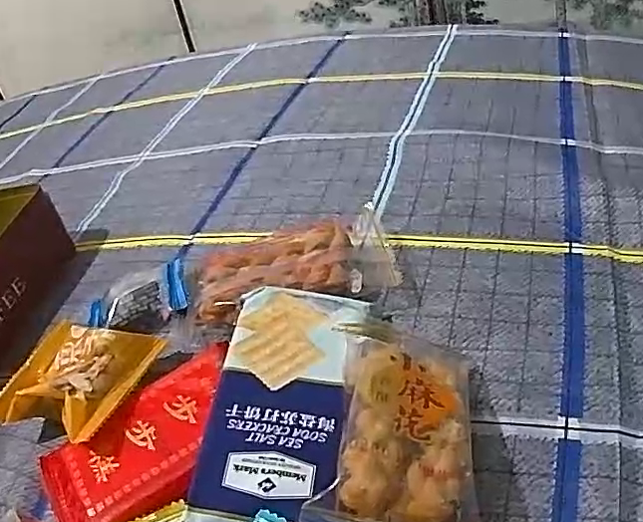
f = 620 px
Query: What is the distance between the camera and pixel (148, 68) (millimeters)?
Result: 663 millimetres
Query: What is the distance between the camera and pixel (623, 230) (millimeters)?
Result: 282 millimetres
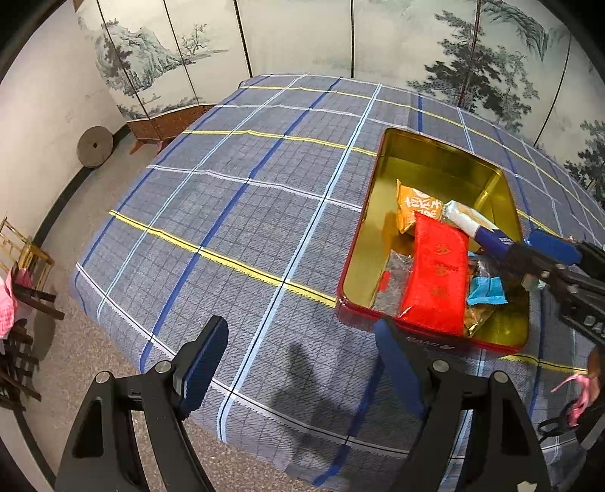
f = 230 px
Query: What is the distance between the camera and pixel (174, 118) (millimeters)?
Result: 1278 millimetres
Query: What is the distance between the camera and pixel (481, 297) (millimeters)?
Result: 153 millimetres
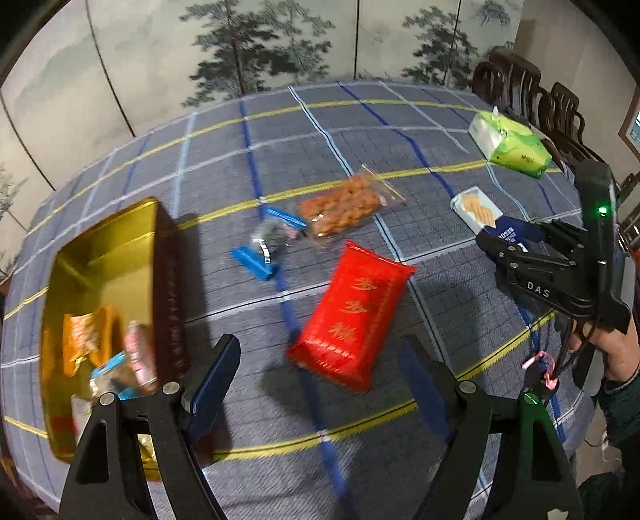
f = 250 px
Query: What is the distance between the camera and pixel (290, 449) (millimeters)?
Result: 134 millimetres
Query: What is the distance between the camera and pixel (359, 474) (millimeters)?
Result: 124 millimetres
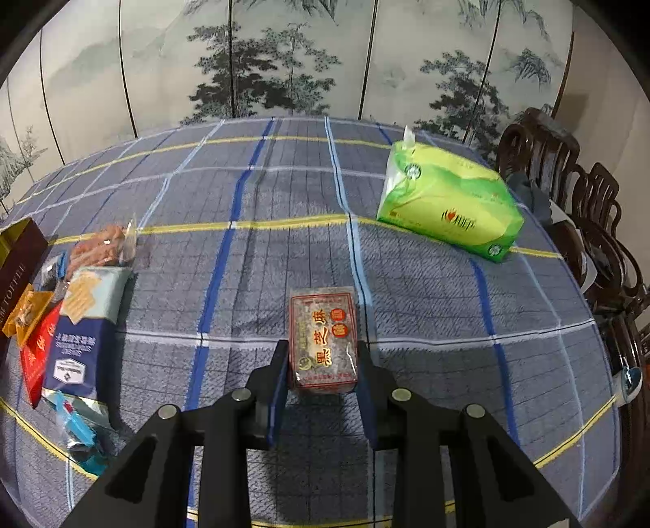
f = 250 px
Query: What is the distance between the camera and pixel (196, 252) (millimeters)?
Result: 183 millimetres
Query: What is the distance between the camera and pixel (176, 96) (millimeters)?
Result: 636 millimetres
